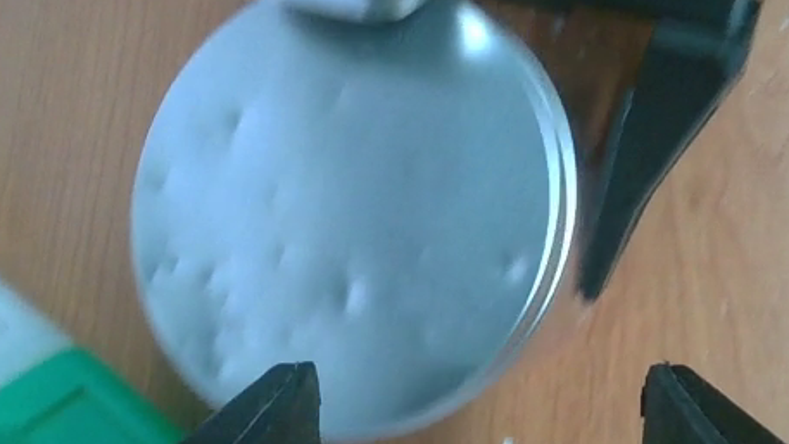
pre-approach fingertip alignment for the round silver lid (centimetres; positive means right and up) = [-2, 2]
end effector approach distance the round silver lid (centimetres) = 3
